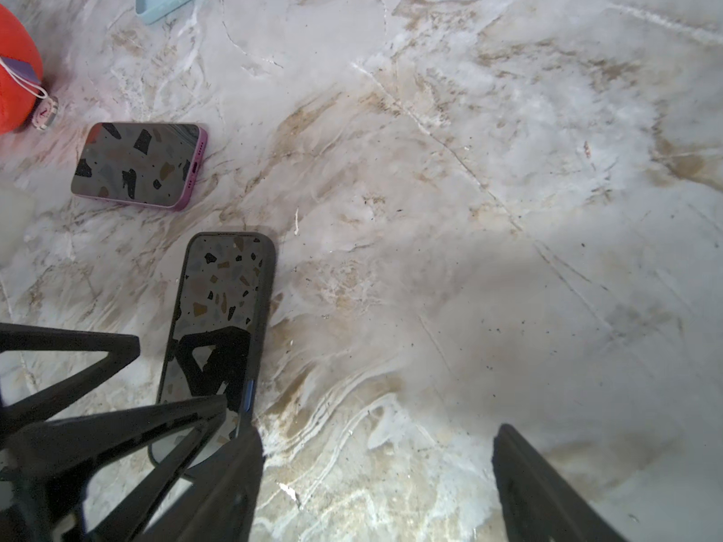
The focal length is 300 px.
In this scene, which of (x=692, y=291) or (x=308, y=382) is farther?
(x=308, y=382)

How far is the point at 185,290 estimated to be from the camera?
0.23 m

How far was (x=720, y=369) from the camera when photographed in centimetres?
11.9

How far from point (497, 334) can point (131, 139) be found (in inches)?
13.49

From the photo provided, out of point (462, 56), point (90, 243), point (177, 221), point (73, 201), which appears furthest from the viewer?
point (73, 201)

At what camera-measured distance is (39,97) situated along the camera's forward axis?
37.5 cm

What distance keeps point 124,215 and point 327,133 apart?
0.670 ft

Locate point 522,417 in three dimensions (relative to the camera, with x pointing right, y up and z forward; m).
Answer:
(0.078, -0.066, 0.142)

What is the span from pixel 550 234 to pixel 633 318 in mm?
51

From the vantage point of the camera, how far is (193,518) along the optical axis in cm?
6.4

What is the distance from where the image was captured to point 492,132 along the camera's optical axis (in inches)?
6.89

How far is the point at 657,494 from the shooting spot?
119 millimetres

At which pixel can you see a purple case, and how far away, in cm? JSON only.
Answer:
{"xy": [139, 164], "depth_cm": 27.9}

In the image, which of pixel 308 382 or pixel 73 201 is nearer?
pixel 308 382

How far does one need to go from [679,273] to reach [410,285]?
4.92 inches

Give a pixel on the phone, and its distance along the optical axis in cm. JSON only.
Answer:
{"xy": [219, 319], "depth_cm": 21.1}

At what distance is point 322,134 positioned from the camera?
0.22 metres

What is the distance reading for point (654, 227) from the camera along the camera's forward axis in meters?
0.14

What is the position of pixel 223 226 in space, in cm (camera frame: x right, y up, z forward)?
(-10.4, 3.2, 23.9)
